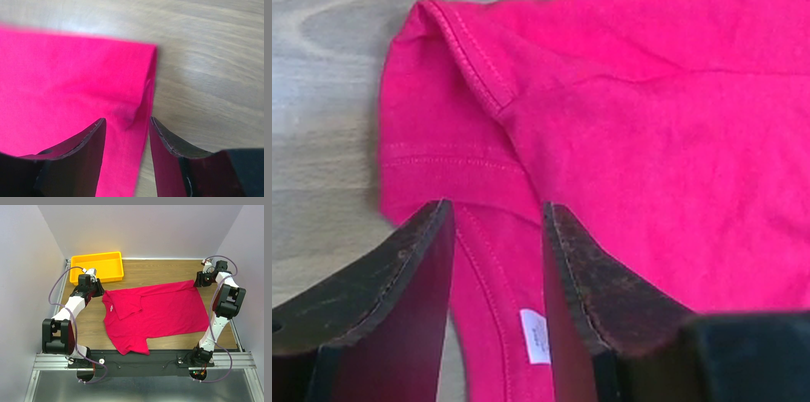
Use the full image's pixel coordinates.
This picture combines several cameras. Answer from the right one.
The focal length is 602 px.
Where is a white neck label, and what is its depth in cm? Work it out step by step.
Position in the image: (531, 337)
Edge pixels: (531, 311), (540, 364)
Size in pixels = √((540 − 531)² + (364 − 311)²) = 54 px
Physical size ≈ 2.4 cm
Distance from the camera = focal length × physical size / size in pixels = 602 × 2.4 / 54 = 26.8 cm
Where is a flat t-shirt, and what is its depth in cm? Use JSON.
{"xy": [715, 141], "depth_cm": 28.5}
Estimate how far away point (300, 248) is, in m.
0.24
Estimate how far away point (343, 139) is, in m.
0.24
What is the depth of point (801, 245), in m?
0.30
